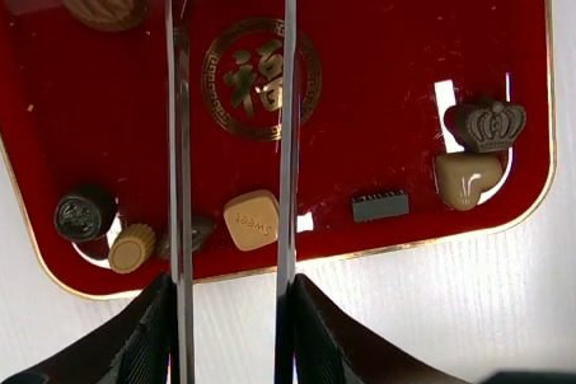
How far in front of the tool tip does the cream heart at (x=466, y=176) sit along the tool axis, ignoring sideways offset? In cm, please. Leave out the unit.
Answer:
7.8
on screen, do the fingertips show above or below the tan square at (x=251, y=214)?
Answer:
below
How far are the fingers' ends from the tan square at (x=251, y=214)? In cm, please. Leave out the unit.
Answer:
8.8
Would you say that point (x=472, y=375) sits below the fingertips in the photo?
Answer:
yes
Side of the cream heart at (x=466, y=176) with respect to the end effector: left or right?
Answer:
right
